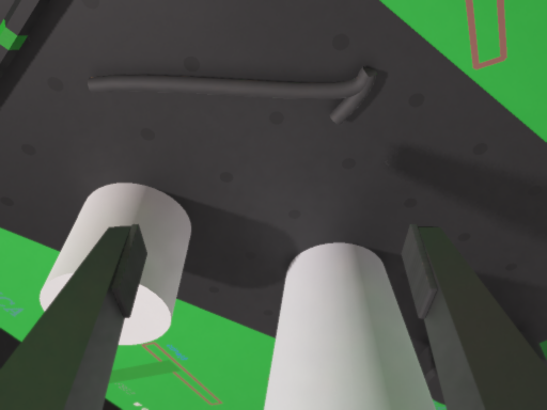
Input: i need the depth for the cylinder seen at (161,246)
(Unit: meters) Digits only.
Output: 0.214
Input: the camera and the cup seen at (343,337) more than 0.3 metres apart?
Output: no
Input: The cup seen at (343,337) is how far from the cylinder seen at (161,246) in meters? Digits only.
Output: 0.095
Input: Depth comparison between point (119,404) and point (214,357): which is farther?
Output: point (119,404)
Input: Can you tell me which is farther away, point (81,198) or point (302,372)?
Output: point (81,198)
